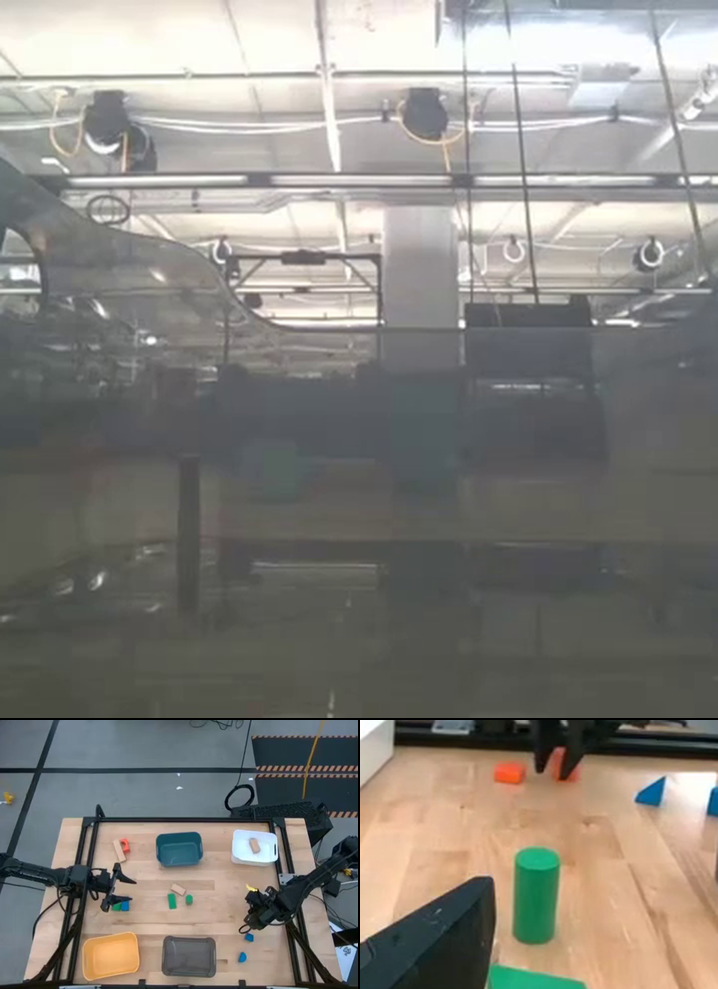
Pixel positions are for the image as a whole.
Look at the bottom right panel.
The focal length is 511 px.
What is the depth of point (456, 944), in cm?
8.3
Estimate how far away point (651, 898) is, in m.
0.41
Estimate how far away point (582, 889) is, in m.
0.41
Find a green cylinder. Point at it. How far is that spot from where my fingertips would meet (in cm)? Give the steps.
Where the fingertips would meet: pixel (632, 908), depth ≈ 11.0 cm
Green cylinder: pixel (536, 893), depth ≈ 32.7 cm
Ahead = object depth - fingertip depth = 32.7 - 11.0 = 21.7 cm
Right of the fingertips ≈ -4.2 cm
Down from the fingertips ≈ 2.9 cm
Total distance = sqrt(ahead^2 + right^2 + down^2) = sqrt(21.7^2 + (-4.2)^2 + 2.9^2) = 22.3 cm
